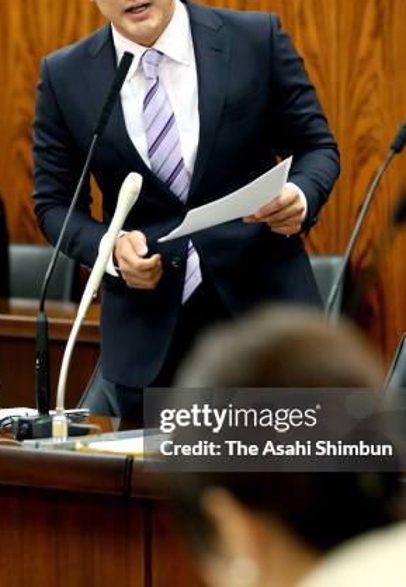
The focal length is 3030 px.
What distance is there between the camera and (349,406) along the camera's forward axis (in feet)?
7.49

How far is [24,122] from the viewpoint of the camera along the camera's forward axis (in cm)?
1181

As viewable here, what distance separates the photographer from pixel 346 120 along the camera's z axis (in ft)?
33.5

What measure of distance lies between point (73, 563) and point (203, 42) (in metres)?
1.15

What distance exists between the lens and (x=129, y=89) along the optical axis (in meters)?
5.68

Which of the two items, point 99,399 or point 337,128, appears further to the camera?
point 337,128

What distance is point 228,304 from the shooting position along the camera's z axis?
18.2 feet

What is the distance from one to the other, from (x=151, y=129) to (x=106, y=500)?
3.07ft

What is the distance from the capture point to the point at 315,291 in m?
5.74

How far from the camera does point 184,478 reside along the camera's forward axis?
2.20m

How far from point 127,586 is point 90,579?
0.10 metres

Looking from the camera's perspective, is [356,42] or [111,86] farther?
[356,42]

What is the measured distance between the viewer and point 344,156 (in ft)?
33.6

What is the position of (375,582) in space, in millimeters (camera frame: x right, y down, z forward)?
(113, 189, 1984)

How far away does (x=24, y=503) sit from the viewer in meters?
5.11

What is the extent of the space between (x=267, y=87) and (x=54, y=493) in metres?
1.02

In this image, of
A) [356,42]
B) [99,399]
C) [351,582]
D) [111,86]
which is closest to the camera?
[351,582]

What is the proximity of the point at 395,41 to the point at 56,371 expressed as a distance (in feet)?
6.08

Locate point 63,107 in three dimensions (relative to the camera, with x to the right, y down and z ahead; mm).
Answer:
(-265, -355, 5784)

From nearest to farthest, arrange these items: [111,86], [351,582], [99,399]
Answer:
[351,582]
[111,86]
[99,399]

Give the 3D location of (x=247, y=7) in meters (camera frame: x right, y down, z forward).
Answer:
(0.15, -0.99, 10.44)

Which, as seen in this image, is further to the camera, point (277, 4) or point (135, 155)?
point (277, 4)

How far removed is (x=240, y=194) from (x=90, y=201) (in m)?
1.11
